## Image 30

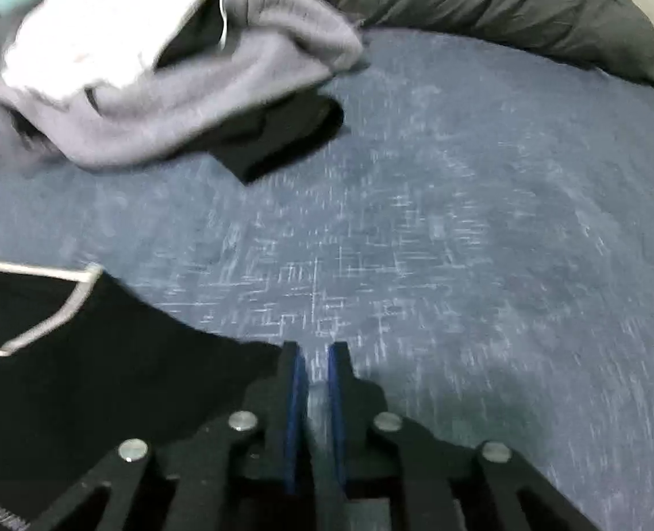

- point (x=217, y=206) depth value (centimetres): 24.6
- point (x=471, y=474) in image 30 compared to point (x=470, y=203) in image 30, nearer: point (x=471, y=474) in image 30
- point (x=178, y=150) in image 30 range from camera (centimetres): 28.6
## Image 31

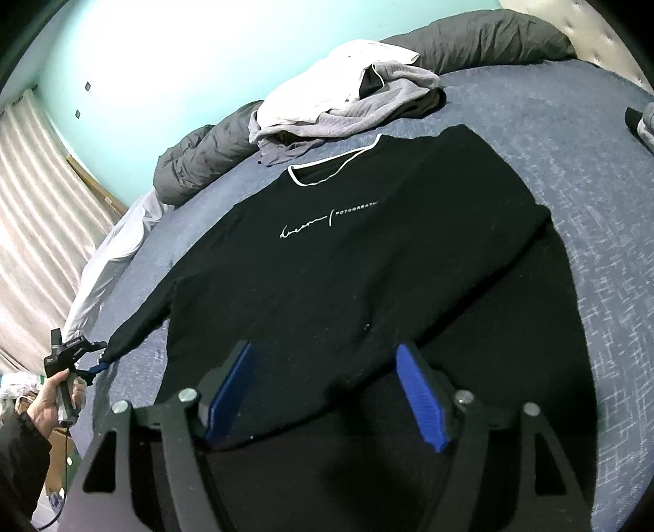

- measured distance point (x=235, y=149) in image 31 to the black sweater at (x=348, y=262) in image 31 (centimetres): 76.6
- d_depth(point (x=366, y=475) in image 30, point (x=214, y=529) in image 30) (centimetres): 2.0
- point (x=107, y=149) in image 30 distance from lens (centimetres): 27.9
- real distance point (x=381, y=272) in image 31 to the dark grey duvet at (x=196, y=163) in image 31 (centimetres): 92.4
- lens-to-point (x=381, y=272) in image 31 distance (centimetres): 18.9
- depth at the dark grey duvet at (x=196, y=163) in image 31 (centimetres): 79.6
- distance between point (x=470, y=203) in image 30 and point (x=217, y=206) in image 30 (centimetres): 18.7
